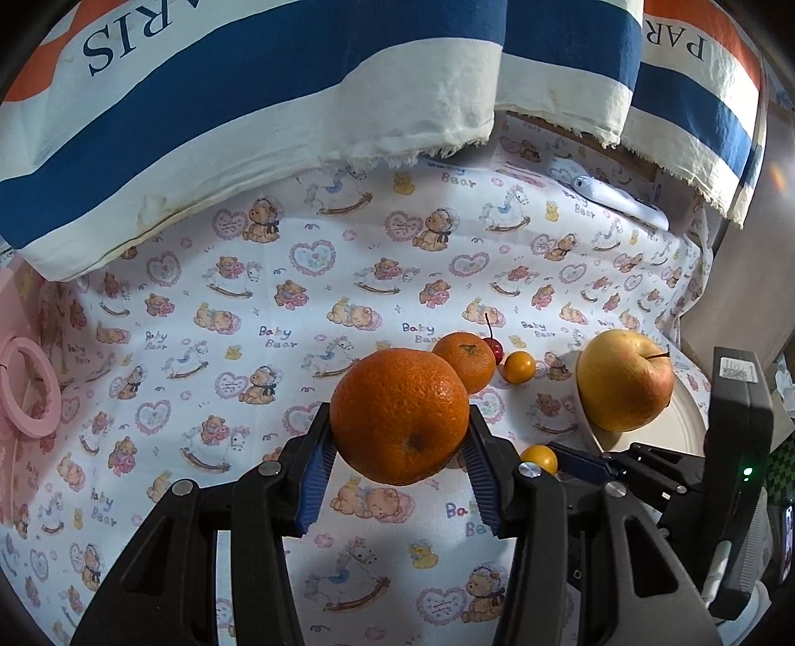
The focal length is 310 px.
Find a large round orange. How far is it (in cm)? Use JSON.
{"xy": [398, 413], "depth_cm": 9.2}
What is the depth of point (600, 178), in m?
0.315
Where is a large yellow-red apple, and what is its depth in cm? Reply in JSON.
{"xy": [625, 373], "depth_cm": 17.0}
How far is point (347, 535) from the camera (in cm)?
14.7
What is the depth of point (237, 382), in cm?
21.5
